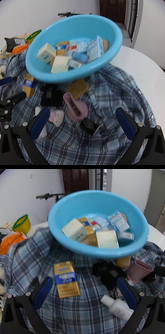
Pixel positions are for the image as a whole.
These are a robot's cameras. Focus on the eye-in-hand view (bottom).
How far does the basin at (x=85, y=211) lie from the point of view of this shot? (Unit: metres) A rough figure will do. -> 0.31 metres
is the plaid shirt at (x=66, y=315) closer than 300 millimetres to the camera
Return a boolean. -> true
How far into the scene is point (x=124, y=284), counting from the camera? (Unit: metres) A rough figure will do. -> 0.08 metres
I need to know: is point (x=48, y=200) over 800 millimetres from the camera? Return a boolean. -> true
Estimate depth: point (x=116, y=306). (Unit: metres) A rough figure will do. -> 0.12 metres
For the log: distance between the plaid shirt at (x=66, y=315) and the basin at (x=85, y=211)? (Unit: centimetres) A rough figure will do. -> 38 centimetres
